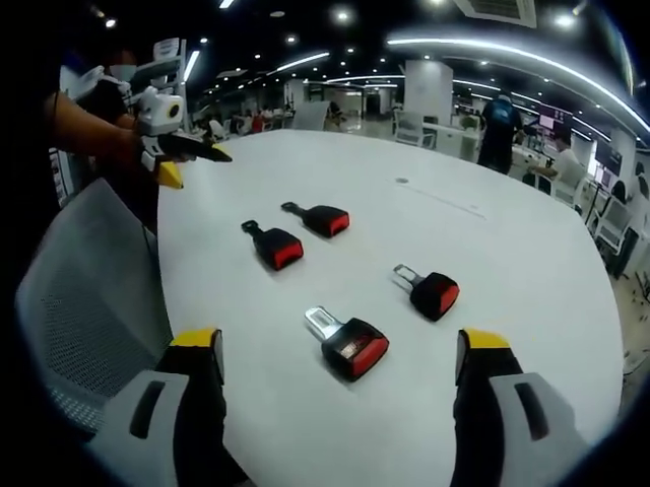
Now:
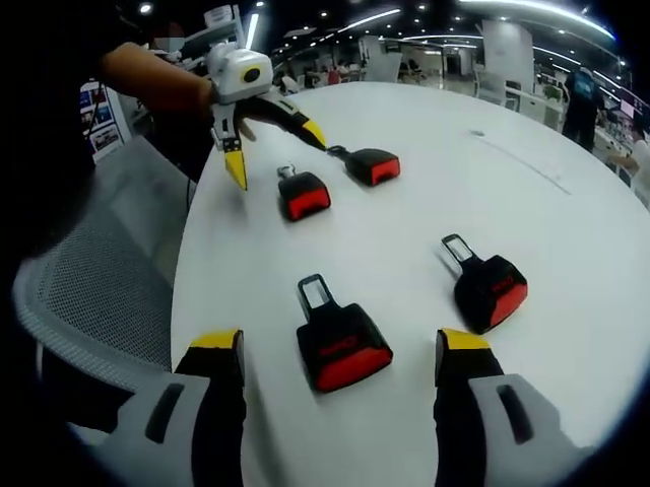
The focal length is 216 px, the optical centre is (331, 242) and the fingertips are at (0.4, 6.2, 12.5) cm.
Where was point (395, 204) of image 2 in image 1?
[352, 249]
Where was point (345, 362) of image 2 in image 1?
[364, 352]
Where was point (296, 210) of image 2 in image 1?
[279, 261]
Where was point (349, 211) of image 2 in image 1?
[319, 258]
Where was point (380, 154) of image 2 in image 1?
[333, 211]
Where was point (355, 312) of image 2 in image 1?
[357, 321]
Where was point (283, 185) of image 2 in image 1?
[260, 240]
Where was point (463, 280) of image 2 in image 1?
[415, 291]
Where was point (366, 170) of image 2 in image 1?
[324, 225]
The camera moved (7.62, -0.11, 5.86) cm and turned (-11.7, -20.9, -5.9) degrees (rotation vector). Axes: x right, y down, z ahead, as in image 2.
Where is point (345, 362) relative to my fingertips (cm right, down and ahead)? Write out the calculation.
In image 1: (364, 352)
Lens distortion: significant, but it mostly cancels in the depth
With the camera's turn undone = (364, 352) rotated by (11.7, 20.9, 5.9) degrees = (436, 317)
Parallax in x = 436 - 345 = 91 px
Pixels from centre = 436 - 331 = 105 px
Depth = (focal length * move right - pixels from centre * move ahead) / parallax = (216 * 7.62 - 105 * 5.86) / 91 = (1645.92 - 615.3) / 91 = 1030.62 / 91 = 11.3 cm
Right of the camera ≈ 0.9 cm
Down from the camera ≈ 7.1 cm
From the fingertips = (right, down, depth) - fingertips = (0.9, 7.1, 11.3) - (0.4, 6.2, 12.5) = (0.5, 0.9, -1.2) cm
Would closing now pinch that exact spot? maybe
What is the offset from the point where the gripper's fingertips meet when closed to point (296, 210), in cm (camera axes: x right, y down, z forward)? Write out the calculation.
In image 1: (279, 261)
Lens distortion: small
With the camera's turn undone = (279, 261) rotated by (11.7, 20.9, 5.9) degrees = (360, 215)
Parallax in x = 360 - 296 = 64 px
Pixels from centre = 360 - 331 = 29 px
Depth = (focal length * move right - pixels from centre * move ahead) / parallax = (216 * 7.62 - 29 * 5.86) / 64 = (1645.92 - 169.94) / 64 = 1475.98 / 64 = 23.1 cm
Right of the camera ≈ -3.9 cm
Down from the camera ≈ -3.4 cm
From the fingertips = (right, down, depth) - fingertips = (-3.9, -3.4, 23.1) - (0.4, 6.2, 12.5) = (-4.3, -9.6, 10.6) cm
Would closing now pinch that exact spot? no
